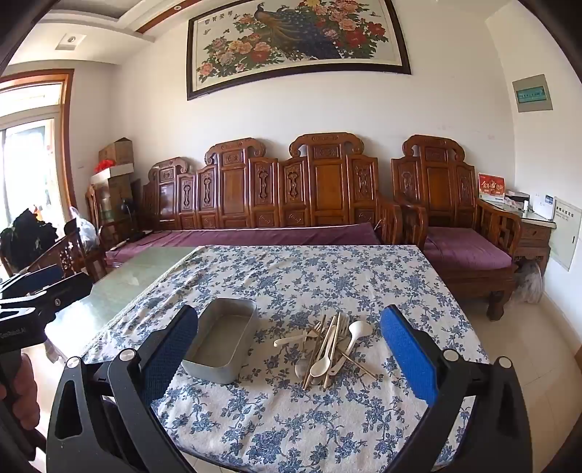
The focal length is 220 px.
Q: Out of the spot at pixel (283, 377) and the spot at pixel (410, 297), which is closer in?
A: The spot at pixel (283, 377)
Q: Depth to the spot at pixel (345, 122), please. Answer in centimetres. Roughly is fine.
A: 137 centimeters
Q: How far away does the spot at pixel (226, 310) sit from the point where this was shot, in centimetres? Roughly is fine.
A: 53 centimeters
